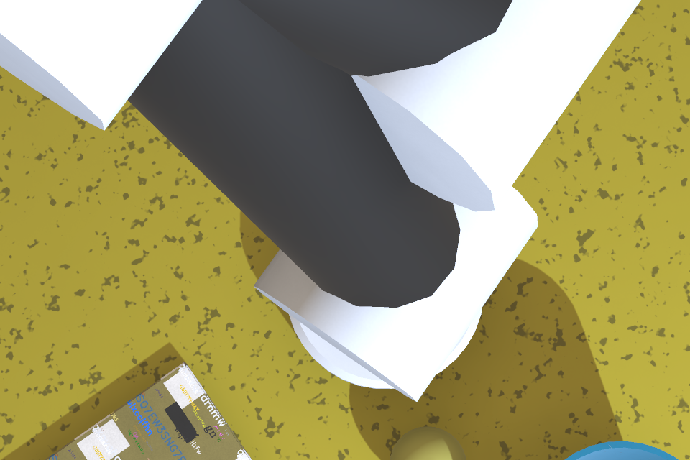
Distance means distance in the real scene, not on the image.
straight-line distance the point at column 332, row 371 to the point at column 483, row 210 = 11.3 inches
range to the point at column 332, row 371 = 23.2 inches
farther of the point at column 249, row 152 and the point at column 110, row 445 = The point at column 110, row 445
greater camera distance (the point at column 432, row 22, the point at column 483, row 210) = The point at column 483, row 210
the point at column 432, row 22 / the point at column 184, row 373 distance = 15.2 inches
